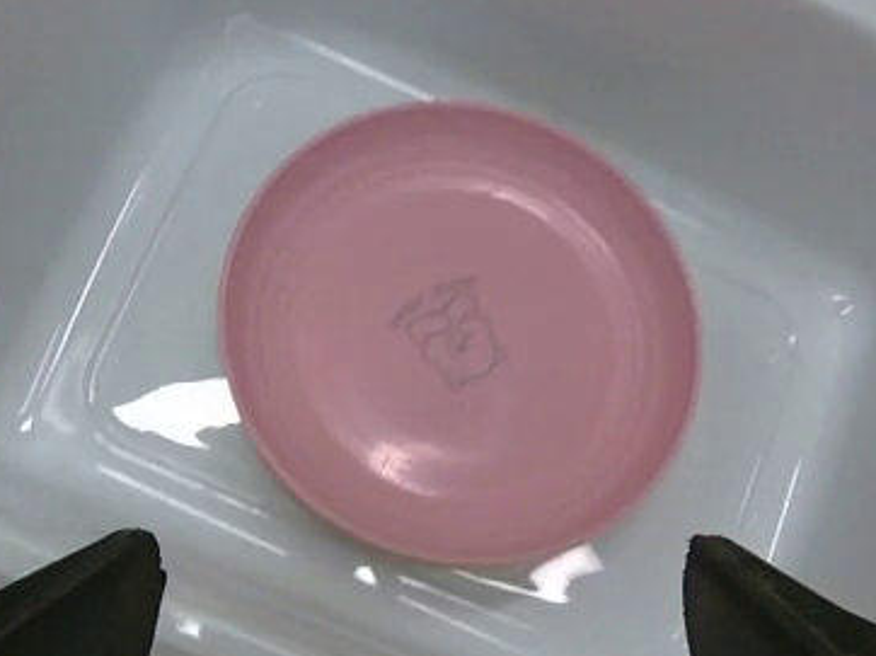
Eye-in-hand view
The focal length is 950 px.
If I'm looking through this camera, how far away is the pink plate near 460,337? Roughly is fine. 41 centimeters
